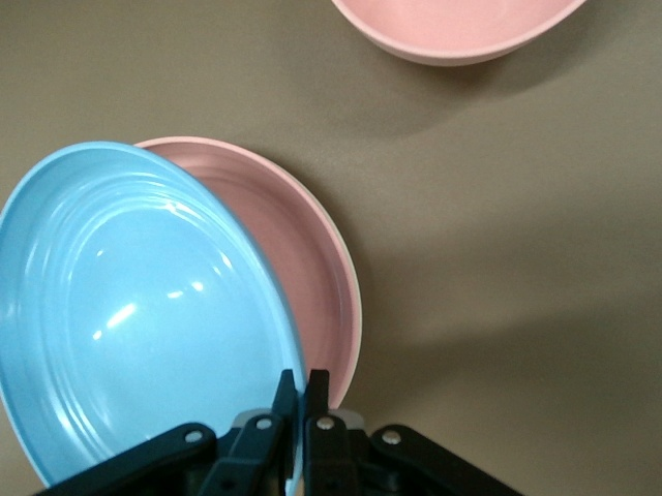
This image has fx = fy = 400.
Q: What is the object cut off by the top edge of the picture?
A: a pink bowl or plate
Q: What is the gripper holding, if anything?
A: the rim of a blue plate
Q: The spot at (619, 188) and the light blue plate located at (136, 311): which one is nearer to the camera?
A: the light blue plate located at (136, 311)
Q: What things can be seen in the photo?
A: a blue plate, two pink dishes, a black gripper
